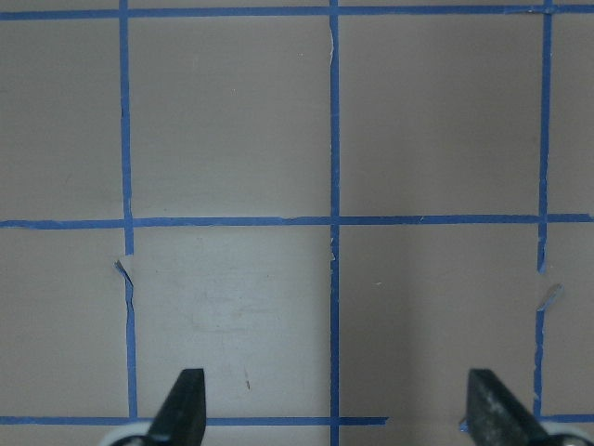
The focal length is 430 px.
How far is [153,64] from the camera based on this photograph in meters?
0.488

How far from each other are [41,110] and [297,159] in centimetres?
30.0

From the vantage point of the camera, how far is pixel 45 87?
490mm

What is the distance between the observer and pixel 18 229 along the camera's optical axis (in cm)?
50.0

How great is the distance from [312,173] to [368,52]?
0.150 metres

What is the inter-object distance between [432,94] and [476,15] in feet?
0.332

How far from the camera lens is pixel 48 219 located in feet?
1.638

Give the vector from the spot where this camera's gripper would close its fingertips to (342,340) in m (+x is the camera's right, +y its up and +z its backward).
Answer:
(0.036, -0.081, -0.346)

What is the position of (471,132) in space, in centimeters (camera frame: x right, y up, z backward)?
(19.6, 10.3, -49.3)

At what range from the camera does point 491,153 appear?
49.4 centimetres

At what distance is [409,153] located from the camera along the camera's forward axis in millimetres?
494

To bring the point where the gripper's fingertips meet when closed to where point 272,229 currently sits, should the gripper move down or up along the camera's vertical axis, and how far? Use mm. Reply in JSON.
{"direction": "up", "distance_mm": 49}

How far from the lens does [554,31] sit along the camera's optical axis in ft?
1.594

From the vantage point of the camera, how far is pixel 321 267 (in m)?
0.502

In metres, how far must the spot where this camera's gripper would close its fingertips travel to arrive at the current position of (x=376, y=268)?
0.350

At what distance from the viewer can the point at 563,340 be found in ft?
1.664

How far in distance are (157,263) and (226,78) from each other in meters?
0.228

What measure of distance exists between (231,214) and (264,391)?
0.214 m

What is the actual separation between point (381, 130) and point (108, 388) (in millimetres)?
443

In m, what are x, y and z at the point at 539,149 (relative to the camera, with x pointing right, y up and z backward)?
(0.275, 0.084, -0.494)

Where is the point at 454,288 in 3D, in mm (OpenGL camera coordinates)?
(180, -78, -503)

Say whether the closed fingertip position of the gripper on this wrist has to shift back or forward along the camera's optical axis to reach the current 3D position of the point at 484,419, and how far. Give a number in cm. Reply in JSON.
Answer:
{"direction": "back", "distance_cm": 2.9}
